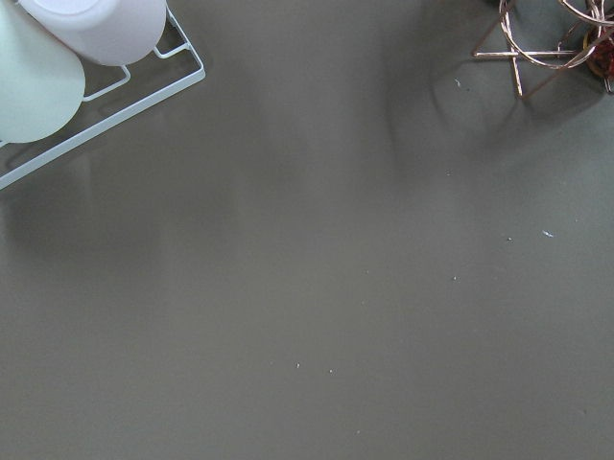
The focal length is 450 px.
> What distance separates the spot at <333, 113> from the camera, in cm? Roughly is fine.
39 centimeters.
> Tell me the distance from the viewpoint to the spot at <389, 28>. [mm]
410 millimeters.
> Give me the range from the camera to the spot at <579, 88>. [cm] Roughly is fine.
42 centimeters.
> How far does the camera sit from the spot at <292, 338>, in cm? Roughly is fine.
36 centimeters.
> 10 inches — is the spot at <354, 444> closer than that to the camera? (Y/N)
N.
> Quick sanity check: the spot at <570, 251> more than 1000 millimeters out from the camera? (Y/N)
N.
